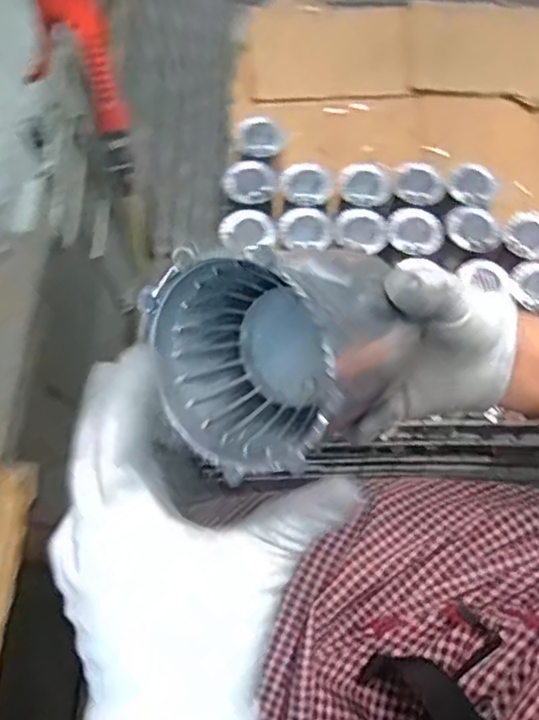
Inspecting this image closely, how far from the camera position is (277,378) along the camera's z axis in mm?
332

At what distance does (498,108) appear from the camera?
124.3cm

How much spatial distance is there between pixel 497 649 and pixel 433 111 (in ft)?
3.64

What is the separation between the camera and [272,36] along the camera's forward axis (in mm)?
1442

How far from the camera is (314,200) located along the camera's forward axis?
1.11 metres

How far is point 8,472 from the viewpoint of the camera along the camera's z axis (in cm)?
41.4

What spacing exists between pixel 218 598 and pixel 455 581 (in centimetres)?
25.3

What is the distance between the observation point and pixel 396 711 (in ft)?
1.40

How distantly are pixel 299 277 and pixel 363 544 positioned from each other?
0.966ft

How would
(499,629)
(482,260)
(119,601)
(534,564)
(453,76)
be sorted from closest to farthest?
(119,601)
(499,629)
(534,564)
(482,260)
(453,76)

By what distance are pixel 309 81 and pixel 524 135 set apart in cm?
53.1

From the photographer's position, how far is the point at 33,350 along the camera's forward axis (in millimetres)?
457

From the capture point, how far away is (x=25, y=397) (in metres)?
0.45

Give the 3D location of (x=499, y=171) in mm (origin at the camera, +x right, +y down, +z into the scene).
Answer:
(443, -361, 1228)

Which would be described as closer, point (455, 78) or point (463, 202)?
point (463, 202)

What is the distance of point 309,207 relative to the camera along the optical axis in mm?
1102

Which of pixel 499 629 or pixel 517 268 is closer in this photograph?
pixel 499 629

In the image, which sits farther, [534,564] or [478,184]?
[478,184]

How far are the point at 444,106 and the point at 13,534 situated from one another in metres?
1.16

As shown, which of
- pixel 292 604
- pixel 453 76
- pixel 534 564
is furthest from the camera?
pixel 453 76

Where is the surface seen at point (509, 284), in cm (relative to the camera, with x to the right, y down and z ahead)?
(39.8, -12.6, 105.9)

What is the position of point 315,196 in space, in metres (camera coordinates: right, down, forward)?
(0.079, -0.280, 1.112)

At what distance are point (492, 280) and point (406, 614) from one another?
0.73 metres
